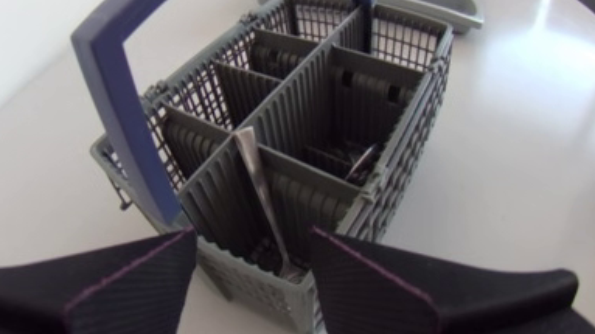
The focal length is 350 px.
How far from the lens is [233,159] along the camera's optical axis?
0.185 metres

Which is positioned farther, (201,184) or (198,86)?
(198,86)

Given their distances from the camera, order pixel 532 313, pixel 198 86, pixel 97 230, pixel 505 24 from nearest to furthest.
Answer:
1. pixel 532 313
2. pixel 198 86
3. pixel 97 230
4. pixel 505 24

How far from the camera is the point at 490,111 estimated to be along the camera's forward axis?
335 mm

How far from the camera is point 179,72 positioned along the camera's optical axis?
0.220m

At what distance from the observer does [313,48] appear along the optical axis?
24.8 centimetres

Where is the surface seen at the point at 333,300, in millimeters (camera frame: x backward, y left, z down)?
(-91, -10, 36)

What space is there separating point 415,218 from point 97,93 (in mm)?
242

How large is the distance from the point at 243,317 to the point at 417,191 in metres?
0.170

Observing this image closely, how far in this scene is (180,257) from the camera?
0.289 ft

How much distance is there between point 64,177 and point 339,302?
14.17 inches

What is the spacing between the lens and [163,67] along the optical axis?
43.8 centimetres

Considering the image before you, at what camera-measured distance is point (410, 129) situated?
0.650 ft

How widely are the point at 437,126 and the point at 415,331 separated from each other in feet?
1.020

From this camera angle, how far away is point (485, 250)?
24.5 centimetres

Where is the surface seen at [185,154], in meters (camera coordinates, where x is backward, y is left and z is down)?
(-0.217, 0.071, -0.008)

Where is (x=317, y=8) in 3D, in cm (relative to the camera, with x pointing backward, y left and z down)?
(-28.5, -2.0, -13.7)

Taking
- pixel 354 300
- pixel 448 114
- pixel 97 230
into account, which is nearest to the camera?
pixel 354 300

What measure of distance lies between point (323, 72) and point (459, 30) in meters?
0.292

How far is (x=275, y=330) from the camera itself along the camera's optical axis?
225 mm

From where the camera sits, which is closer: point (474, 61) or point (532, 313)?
point (532, 313)

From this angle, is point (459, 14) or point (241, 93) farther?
point (459, 14)

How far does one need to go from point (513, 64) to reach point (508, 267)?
0.280 metres
